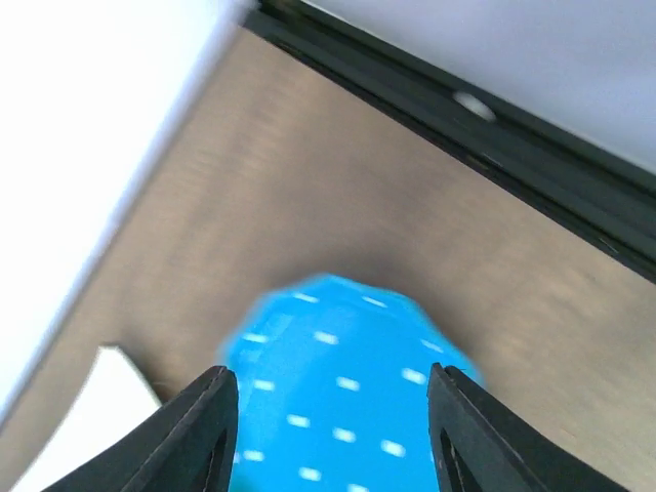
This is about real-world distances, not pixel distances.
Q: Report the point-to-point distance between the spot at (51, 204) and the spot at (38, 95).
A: 11.3 centimeters
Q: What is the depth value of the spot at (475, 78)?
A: 26.4 centimeters
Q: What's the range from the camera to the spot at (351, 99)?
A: 29.6 centimeters
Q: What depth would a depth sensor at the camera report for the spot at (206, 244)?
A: 35.1 centimeters
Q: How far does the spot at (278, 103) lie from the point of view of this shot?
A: 33.2 centimeters
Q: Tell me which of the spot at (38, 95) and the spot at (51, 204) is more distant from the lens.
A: the spot at (51, 204)
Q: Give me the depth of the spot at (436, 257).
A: 24.9 centimeters
